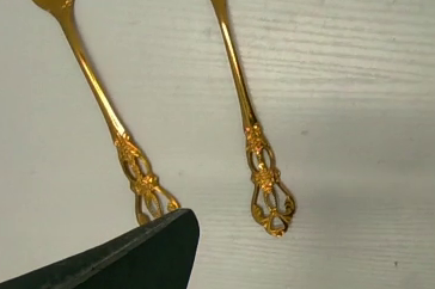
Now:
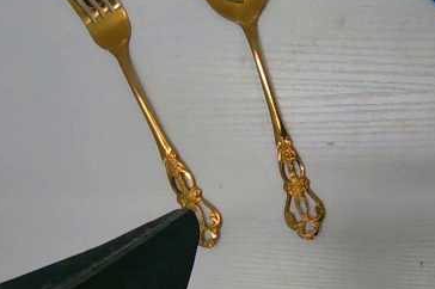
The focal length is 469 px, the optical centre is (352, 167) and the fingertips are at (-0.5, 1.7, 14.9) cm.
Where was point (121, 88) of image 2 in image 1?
[64, 57]
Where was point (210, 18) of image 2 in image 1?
out of view
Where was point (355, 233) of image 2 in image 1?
[327, 230]
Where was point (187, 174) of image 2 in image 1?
[141, 159]
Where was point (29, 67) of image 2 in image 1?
out of view
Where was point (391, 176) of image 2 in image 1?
[369, 171]
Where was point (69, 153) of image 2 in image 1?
[3, 128]
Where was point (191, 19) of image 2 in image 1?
out of view
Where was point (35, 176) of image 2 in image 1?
out of view
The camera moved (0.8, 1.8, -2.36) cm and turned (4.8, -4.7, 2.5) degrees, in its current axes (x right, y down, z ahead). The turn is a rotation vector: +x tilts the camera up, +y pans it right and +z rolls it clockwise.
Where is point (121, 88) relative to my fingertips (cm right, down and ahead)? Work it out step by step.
In image 1: (64, 57)
Lens distortion: small
Corrected for the turn = (64, 57) rotated by (-4.8, 4.7, -2.5) degrees = (115, 113)
Shift in y = 113 - 88 = 25 px
Pixels from centre = 113 - 167 = -54 px
Depth = (focal length * move down - pixels from centre * move ahead) / shift = (469 * 1.8 - (-54) * (-2.36)) / 25 = (844.2 - 127.44) / 25 = 716.76 / 25 = 28.7 cm
Right of the camera ~ -14.3 cm
Down from the camera ~ -4.9 cm
From the fingertips = (right, down, depth) - fingertips = (-14.3, -4.9, 28.7) - (-0.5, 1.7, 14.9) = (-13.8, -6.6, 13.8) cm
If I closed now, would that point be between the fingertips? no
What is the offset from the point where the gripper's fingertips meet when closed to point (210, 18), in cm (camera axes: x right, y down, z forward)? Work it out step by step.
In image 1: out of view, so can't triangulate
Depth by eye ~ 28.8 cm
Right of the camera = (x - centre x) * depth / focal length = (210 - 352) * 28.8 / 469 = -8.7 cm
Down from the camera = (y - centre y) * depth / focal length = (18 - 167) * 28.8 / 469 = -9.1 cm
From the fingertips = (right, down, depth) - fingertips = (-8.7, -9.1, 28.8) - (-0.5, 1.7, 14.9) = (-8.2, -10.8, 13.9) cm
If I closed now, would that point be between the fingertips? no
